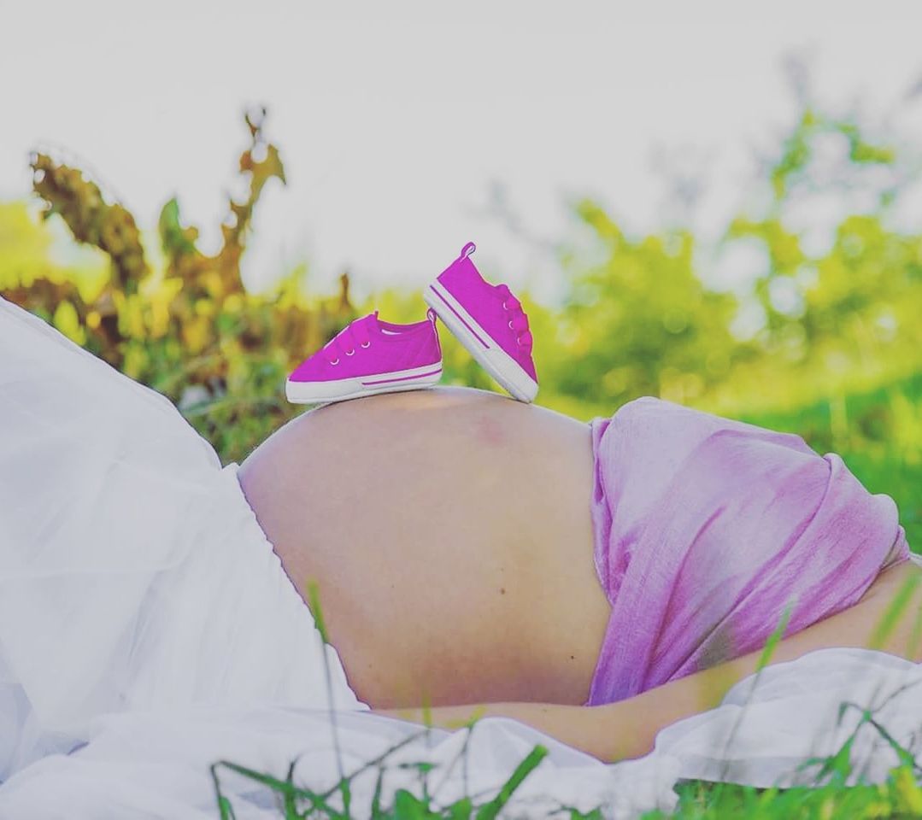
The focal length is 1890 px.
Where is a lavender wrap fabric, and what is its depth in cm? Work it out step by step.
Location: (719, 541)
Edge pixels: (597, 571), (888, 496)
Apparent size = √((888 - 597)² + (571 - 496)²) = 301 px
Real size ≈ 21.0 cm
Distance = focal length · real size / apparent size = 1890 · 21.0 / 301 = 131.9 cm
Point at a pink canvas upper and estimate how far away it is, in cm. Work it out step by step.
Location: (372, 349)
Edge pixels: (289, 377), (438, 336)
Apparent size = √((438 - 289)² + (377 - 336)²) = 155 px
Real size ≈ 12.0 cm
Distance = focal length · real size / apparent size = 1890 · 12.0 / 155 = 146.3 cm
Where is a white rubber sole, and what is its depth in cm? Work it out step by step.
Location: (361, 385)
Edge pixels: (284, 396), (440, 374)
Apparent size = √((440 - 284)² + (396 - 374)²) = 158 px
Real size ≈ 12.0 cm
Distance = focal length · real size / apparent size = 1890 · 12.0 / 158 = 143.5 cm
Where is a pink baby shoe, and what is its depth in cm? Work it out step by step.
Location: (487, 324)
Edge pixels: (448, 266), (535, 395)
Apparent size = √((535 - 448)² + (395 - 266)²) = 156 px
Real size ≈ 12.1 cm
Distance = focal length · real size / apparent size = 1890 · 12.1 / 156 = 146.6 cm
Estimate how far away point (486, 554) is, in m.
1.307
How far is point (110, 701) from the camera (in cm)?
124.8
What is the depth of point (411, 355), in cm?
146.5
